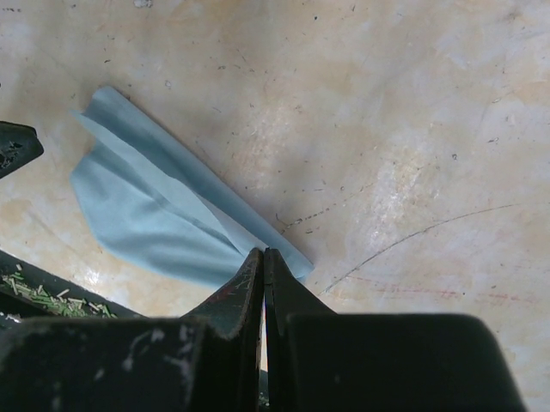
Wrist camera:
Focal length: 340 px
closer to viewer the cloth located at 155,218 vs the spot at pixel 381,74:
The spot at pixel 381,74
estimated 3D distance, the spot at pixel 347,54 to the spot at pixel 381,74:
0.02 m
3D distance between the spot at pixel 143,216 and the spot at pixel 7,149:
0.07 m
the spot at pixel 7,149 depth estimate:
0.12 m
